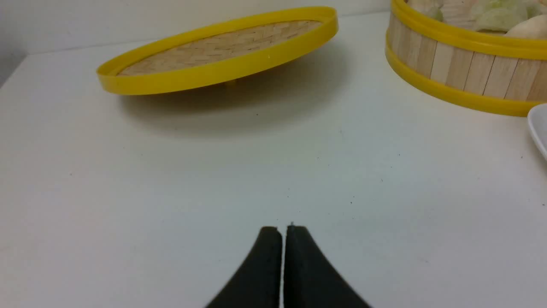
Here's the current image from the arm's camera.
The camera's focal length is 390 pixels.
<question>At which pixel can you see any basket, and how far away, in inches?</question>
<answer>(453, 64), 14.0 inches</answer>
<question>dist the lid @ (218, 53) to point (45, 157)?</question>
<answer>I get 8.4 inches.</answer>
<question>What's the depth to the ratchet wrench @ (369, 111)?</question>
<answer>There isn't a ratchet wrench in this view.</answer>
